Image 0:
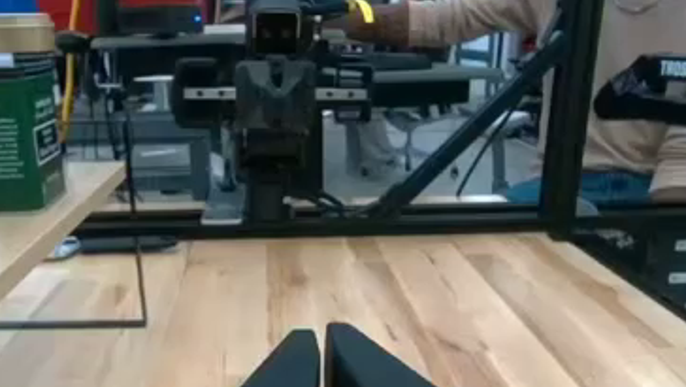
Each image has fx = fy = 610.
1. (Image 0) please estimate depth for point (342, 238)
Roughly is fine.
The camera is 77 cm from point (342, 238).
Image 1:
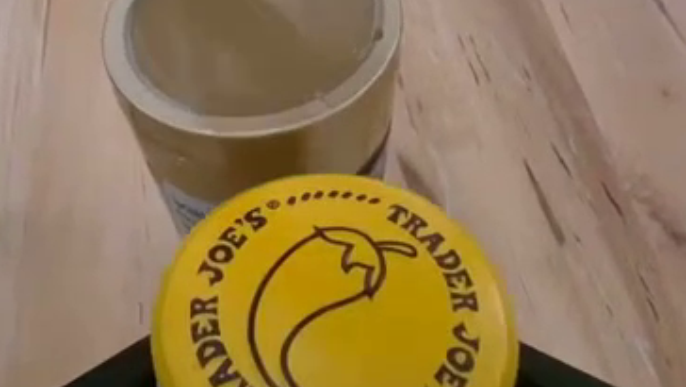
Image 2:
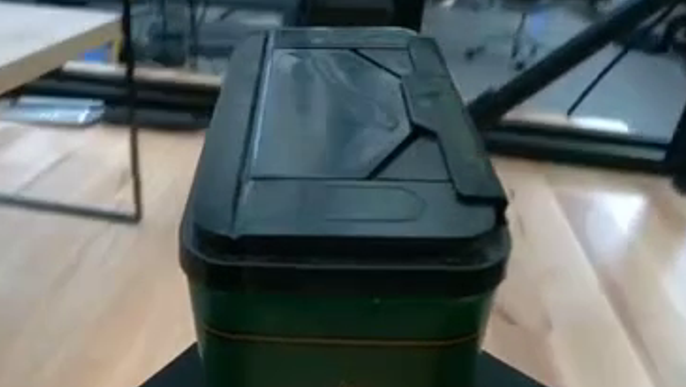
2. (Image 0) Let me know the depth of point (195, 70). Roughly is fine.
58 cm from the camera.
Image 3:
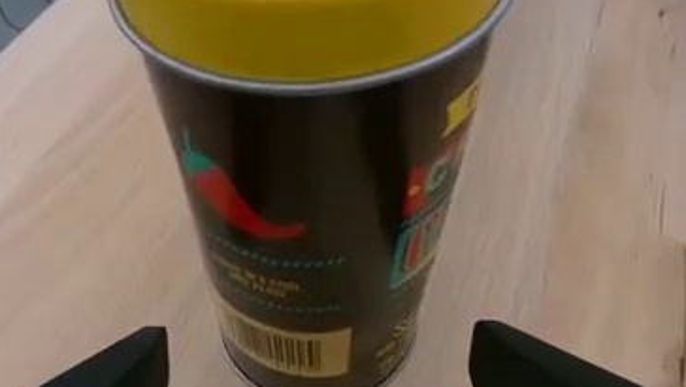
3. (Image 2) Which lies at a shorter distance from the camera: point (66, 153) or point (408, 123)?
Looks like point (408, 123).
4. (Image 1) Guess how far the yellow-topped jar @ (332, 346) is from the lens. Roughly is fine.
Close to 7 cm.
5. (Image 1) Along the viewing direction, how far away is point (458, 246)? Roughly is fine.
That's 9 cm.
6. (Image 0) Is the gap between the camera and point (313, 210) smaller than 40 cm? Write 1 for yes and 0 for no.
0
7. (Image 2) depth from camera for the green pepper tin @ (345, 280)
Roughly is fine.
It's roughly 6 cm from the lens.
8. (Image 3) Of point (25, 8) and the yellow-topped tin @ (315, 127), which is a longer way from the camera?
That's point (25, 8).
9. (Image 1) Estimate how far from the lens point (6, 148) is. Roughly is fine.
About 25 cm from the camera.
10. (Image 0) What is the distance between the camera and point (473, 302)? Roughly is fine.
About 60 cm from the camera.
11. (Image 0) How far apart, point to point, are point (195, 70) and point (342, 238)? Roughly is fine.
Approximately 29 cm.
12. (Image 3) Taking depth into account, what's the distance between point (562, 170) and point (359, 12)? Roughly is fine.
About 15 cm.
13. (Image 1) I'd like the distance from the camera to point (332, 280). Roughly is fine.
Roughly 8 cm.
